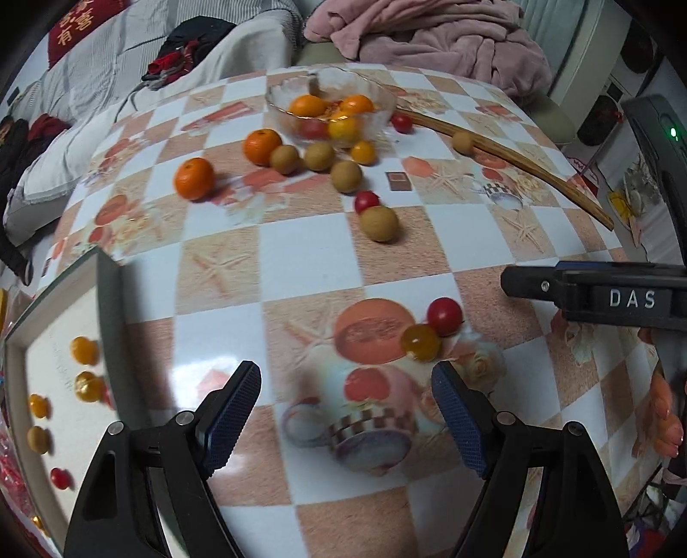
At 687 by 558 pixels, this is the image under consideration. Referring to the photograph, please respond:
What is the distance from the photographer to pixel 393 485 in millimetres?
120

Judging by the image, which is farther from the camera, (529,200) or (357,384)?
(529,200)

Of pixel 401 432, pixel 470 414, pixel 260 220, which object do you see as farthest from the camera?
pixel 260 220

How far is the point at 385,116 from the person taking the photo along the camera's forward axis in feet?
0.648

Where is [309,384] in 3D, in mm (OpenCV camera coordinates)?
(-21, 52, 143)

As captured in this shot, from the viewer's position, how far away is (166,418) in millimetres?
126

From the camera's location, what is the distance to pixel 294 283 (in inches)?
6.61

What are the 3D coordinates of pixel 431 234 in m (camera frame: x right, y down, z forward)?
(0.065, -0.045, 0.190)

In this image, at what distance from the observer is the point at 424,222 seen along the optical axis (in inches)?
7.66

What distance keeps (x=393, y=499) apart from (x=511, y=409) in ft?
0.312

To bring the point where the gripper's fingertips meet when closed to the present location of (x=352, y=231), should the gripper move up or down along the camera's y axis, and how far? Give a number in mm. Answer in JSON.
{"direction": "up", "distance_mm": 79}

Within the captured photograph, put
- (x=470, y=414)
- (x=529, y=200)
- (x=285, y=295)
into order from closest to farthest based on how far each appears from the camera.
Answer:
(x=470, y=414), (x=285, y=295), (x=529, y=200)

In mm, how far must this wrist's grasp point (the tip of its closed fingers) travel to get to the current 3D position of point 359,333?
30

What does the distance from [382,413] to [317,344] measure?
2.18 inches

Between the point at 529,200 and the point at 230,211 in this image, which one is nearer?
the point at 230,211

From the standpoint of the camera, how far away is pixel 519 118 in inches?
12.13

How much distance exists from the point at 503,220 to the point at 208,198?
26.3cm

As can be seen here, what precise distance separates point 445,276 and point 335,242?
8.1 cm

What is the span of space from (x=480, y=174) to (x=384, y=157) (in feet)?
0.339

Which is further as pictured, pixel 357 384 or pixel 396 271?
pixel 396 271

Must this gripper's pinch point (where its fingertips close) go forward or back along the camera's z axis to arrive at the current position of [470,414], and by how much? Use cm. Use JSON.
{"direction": "back", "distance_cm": 5.7}

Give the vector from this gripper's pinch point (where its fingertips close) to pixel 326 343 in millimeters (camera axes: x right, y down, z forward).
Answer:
(-12, -5, 23)

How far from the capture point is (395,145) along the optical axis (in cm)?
23.5

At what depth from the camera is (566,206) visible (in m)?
0.228

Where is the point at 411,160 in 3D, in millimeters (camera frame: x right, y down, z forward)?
(62, -128, 226)

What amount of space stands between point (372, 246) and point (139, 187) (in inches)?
10.09

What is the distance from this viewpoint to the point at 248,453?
0.405 ft
